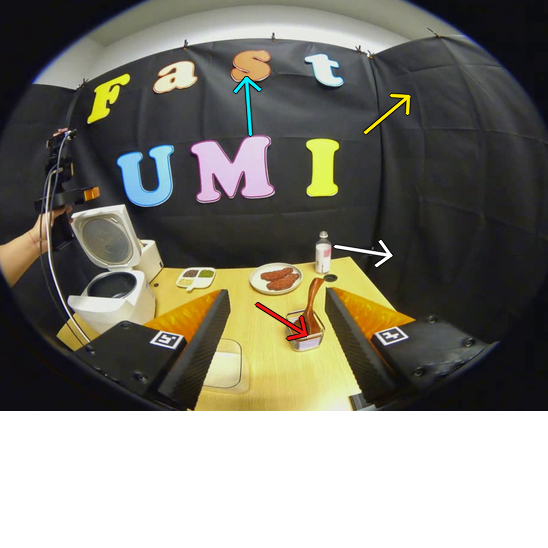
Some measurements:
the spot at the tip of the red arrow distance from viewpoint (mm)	343
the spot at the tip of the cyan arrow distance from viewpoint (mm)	748
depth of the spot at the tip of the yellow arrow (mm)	645
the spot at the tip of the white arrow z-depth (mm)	868
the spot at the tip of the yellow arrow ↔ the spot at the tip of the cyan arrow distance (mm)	829
